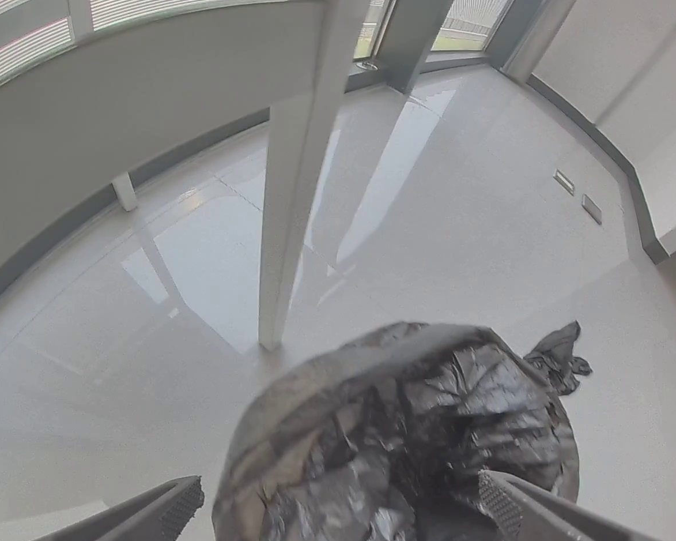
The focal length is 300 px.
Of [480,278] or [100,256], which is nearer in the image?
[100,256]

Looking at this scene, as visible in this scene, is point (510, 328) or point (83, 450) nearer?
point (83, 450)

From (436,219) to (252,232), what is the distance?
0.403m

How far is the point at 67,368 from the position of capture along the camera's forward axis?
0.319m

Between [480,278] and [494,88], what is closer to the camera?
[480,278]

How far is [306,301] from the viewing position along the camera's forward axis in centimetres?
48.2

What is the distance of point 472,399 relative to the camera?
0.593ft

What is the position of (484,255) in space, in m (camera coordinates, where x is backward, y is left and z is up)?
(-0.656, -0.337, 0.044)

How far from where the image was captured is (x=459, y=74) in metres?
1.400

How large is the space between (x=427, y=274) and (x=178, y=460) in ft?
1.724

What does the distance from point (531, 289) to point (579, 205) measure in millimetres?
702

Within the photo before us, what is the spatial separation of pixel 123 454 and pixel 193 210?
41.8cm

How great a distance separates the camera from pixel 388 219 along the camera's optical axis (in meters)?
0.629

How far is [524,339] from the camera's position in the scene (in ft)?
1.830

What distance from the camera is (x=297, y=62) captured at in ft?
0.371

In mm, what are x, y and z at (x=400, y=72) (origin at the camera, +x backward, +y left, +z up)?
(-969, -216, 701)

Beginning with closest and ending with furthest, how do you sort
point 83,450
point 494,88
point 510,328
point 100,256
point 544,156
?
point 83,450, point 100,256, point 510,328, point 544,156, point 494,88

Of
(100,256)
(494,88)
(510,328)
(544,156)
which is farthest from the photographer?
(494,88)

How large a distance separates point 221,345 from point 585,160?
6.730ft

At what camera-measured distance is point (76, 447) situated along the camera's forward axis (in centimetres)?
26.5

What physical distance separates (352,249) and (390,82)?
0.799 metres

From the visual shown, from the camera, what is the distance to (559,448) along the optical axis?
0.521 ft

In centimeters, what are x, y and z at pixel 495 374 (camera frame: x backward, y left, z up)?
(-18.9, -11.3, -7.0)
